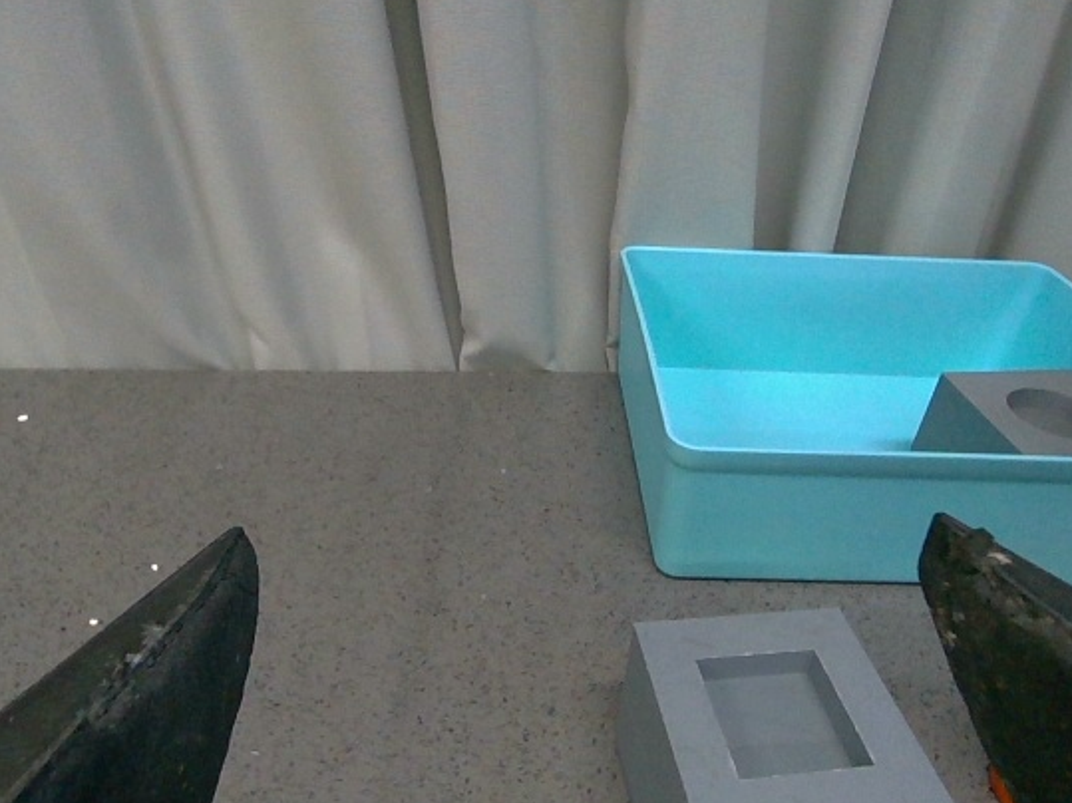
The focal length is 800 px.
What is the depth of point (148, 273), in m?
0.574
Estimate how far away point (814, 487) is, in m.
0.399
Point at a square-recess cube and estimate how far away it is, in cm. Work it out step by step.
Location: (768, 746)
Edges: (617, 738), (913, 738)
Apparent size = 913 - 617 = 296 px
Real size ~ 11.8 cm
Depth = focal length * real size / apparent size = 800 * 11.8 / 296 = 31.9 cm
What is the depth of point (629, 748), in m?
0.340
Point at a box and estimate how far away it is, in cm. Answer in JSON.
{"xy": [780, 374], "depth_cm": 63.4}
